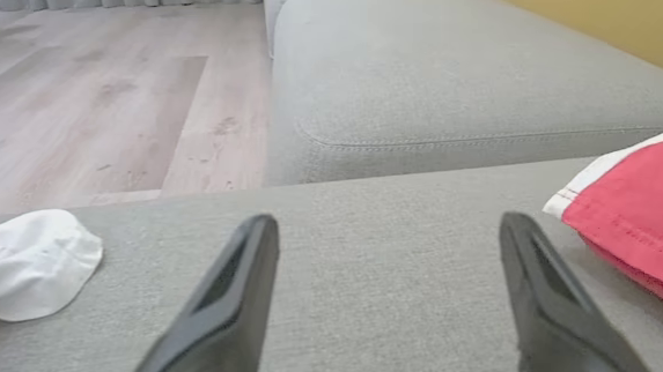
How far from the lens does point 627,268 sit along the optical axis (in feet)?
0.811

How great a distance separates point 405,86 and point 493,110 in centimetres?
10.8

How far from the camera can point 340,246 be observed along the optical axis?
313 mm

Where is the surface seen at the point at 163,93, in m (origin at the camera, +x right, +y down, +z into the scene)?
(-0.538, -0.302, 1.885)

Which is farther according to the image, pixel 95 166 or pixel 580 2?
pixel 95 166

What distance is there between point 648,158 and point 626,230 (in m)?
0.046

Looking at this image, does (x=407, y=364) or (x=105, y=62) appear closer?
(x=407, y=364)

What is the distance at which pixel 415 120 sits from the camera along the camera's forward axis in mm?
596

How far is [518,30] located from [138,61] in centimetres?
171.9

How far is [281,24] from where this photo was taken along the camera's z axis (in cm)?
125.5

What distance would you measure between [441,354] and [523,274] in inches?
5.91

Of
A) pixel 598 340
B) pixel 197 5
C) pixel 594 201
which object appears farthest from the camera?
pixel 197 5

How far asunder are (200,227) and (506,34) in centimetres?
68.2

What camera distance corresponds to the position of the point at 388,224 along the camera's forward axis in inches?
13.17

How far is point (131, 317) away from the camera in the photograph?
0.267m

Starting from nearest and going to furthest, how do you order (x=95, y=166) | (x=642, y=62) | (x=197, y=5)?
(x=642, y=62) < (x=95, y=166) < (x=197, y=5)

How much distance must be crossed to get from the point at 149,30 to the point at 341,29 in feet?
6.933

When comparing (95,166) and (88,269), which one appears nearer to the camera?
(88,269)

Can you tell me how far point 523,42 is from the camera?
0.824 metres

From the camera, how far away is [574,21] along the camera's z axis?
1.118 metres

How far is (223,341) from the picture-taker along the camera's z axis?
76 millimetres

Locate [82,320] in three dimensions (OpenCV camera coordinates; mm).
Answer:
(-112, 61, 267)

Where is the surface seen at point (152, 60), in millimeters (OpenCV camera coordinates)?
(-688, -486, 2255)
